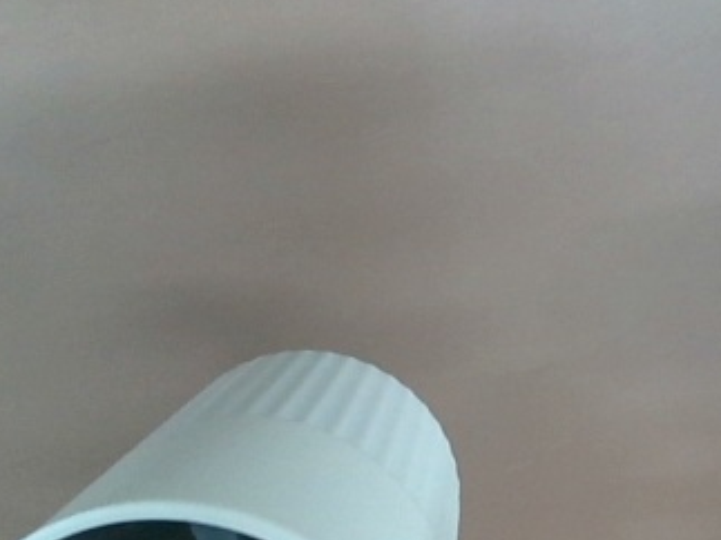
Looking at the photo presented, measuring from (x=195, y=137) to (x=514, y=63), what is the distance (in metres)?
0.136

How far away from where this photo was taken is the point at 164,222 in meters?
0.393

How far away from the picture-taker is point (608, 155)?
355 millimetres

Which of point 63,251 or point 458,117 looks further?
point 63,251

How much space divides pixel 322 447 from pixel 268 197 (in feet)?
0.784

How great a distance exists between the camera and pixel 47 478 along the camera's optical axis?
1.444ft

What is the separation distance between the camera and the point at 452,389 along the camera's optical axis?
1.300ft

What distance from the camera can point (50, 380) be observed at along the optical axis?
424 millimetres

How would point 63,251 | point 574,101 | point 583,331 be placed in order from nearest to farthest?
point 574,101, point 583,331, point 63,251

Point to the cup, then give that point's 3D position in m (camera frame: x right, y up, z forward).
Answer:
(271, 500), at (-0.014, -0.036, 0.135)

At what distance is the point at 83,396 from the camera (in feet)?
1.390

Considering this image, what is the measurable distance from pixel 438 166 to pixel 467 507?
16.7cm

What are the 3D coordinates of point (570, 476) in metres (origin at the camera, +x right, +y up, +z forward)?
(0.101, -0.099, 0.401)

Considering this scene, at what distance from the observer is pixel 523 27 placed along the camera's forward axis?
34.6 cm

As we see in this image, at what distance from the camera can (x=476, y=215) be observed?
37.1cm

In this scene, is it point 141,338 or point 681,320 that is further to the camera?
point 141,338

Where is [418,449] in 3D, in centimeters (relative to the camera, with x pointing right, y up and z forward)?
(1.2, -3.7, 17.6)

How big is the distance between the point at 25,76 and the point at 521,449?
0.267 metres
